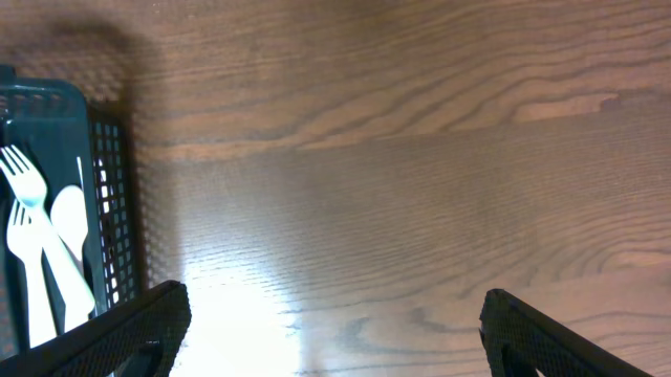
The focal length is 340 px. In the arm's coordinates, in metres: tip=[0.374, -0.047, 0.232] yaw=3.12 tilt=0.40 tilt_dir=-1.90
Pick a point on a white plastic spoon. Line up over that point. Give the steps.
White plastic spoon: at (68, 208)
Going straight down, the gripper lands at: (302, 210)
Error right in the picture: about -0.210 m
Error up in the picture: about 0.004 m
Picture right, in the arm's axes = (cos(yaw), sin(yaw)) = (cos(3.12), sin(3.12)) = (-1.000, 0.022)
Picture up, in the arm's axes = (-sin(yaw), cos(yaw)) = (-0.022, -1.000)
Move = error right * picture right + error up * picture up = -0.210 * (-1.000, 0.022) + 0.004 * (-0.022, -1.000) = (0.210, -0.009) m
New position = tip + move = (0.374, -0.047) + (0.210, -0.009) = (0.584, -0.056) m
Distance to move = sqrt(0.210^2 + (-0.009)^2) = 0.210 m
Lined up to begin with (within 0.02 m)? 0.210 >= 0.02, so no
